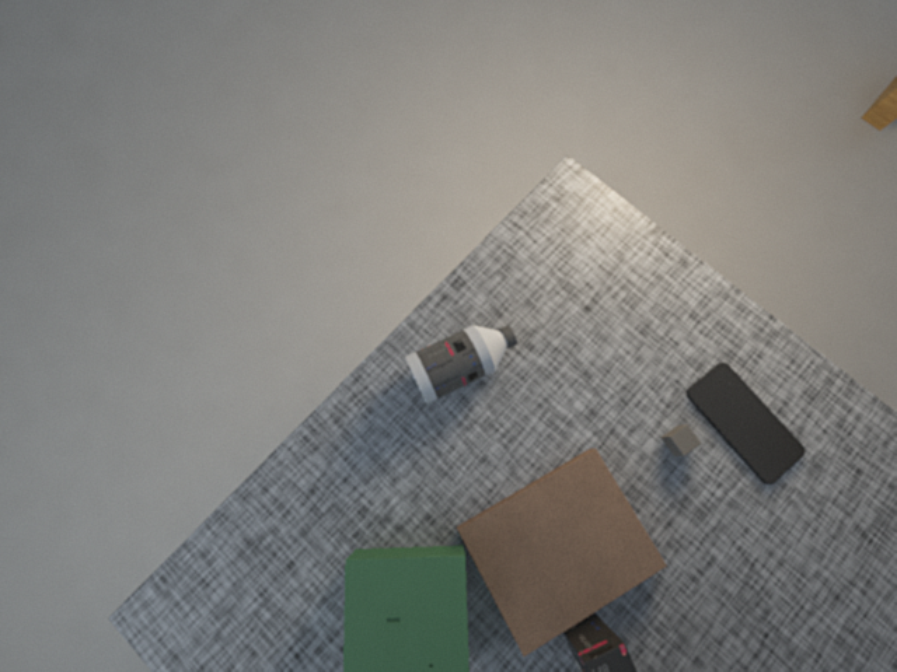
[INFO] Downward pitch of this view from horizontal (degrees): 76 degrees
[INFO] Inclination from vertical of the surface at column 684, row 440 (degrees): 89 degrees
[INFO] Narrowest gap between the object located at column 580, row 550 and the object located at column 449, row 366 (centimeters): 15 centimetres
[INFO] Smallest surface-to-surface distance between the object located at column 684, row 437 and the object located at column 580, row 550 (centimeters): 9 centimetres
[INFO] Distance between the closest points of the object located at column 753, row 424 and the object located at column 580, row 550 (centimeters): 16 centimetres
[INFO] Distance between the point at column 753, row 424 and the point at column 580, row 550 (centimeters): 30 centimetres
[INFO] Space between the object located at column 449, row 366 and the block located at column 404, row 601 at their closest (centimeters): 18 centimetres
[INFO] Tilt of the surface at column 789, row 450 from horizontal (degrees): 0 degrees
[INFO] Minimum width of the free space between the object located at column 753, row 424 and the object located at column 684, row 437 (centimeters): 4 centimetres
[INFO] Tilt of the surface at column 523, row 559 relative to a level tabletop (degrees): 0 degrees
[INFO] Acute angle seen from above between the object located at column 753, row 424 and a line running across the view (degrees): 52 degrees
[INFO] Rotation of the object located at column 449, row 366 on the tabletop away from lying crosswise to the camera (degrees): 26 degrees
